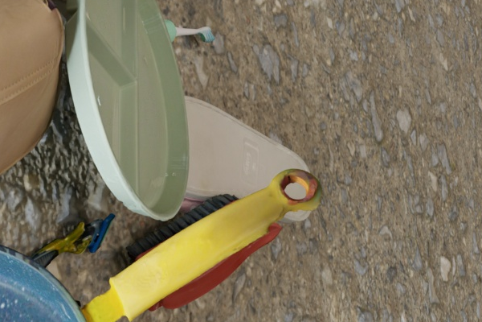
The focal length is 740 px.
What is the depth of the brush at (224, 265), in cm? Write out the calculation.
Opposite edges: (150, 307), (274, 239)
Physical span parallel to the image plane ~ 13.2 cm
Apparent span = sqrt((274 - 150)**2 + (307 - 239)**2) = 141 px
Distance from the camera = focal length * physical span / apparent span = 740 * 13.2 / 141 = 69.3 cm
